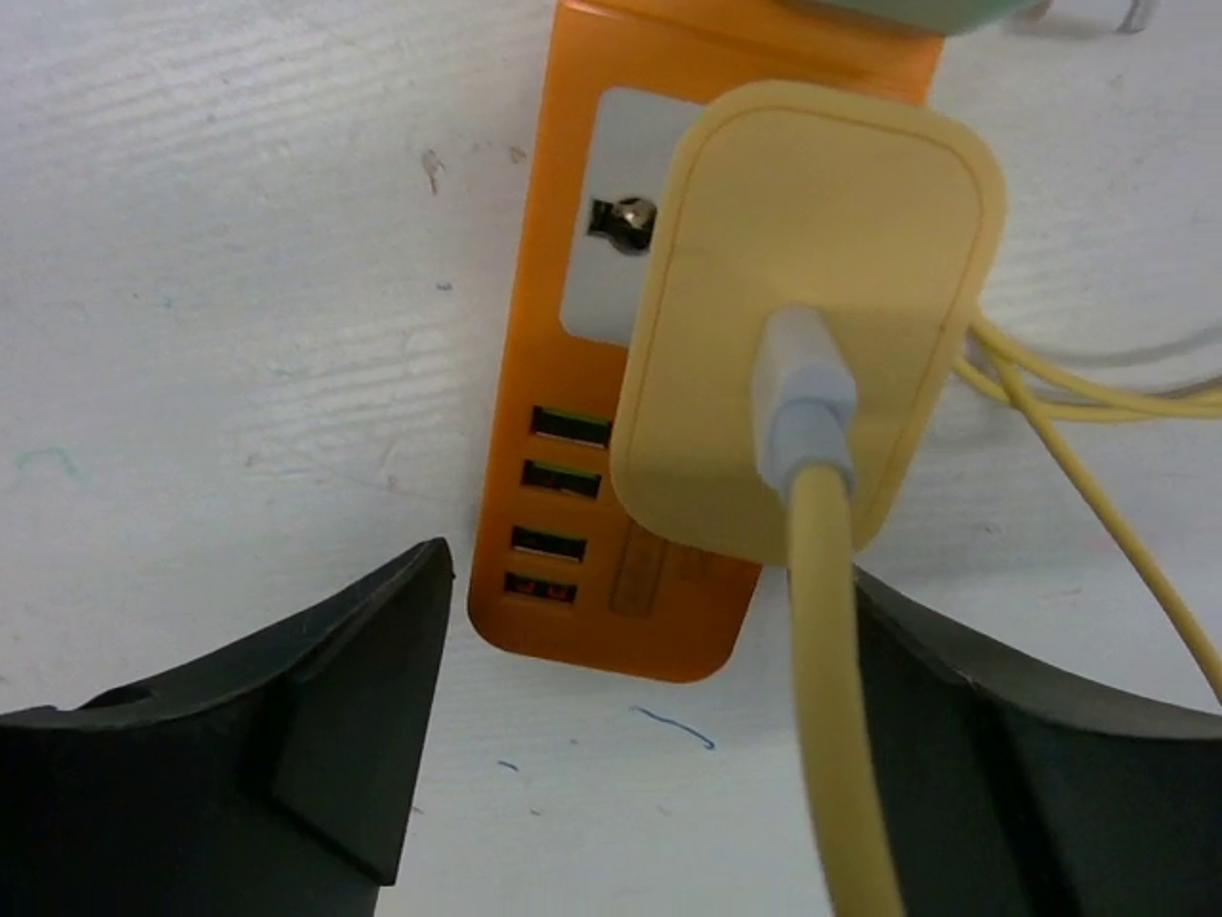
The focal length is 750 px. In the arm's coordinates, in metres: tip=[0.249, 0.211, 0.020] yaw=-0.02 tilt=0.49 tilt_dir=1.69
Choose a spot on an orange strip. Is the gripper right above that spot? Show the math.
Orange strip: at (688, 642)
Where the gripper would land: (619, 560)
Gap right in the image ≈ 0.013 m
Gap up in the image ≈ -0.007 m
Image right, in the arm's axes = (cos(yaw), sin(yaw)) = (cos(-0.02), sin(-0.02)) = (1.000, -0.020)
Image up, in the arm's axes = (-sin(yaw), cos(yaw)) = (0.020, 1.000)
Move = gap right × image right + gap up × image up = 0.013 × (1.000, -0.020) + (-0.007) × (0.020, 1.000) = (0.013, -0.007) m
Goal = tip + move = (0.249, 0.211) + (0.013, -0.007) = (0.262, 0.204) m
Length of the move = √(0.013² + (-0.007)²) = 0.015 m
Lined up (within 0.02 m)? 0.015 < 0.02, so yes
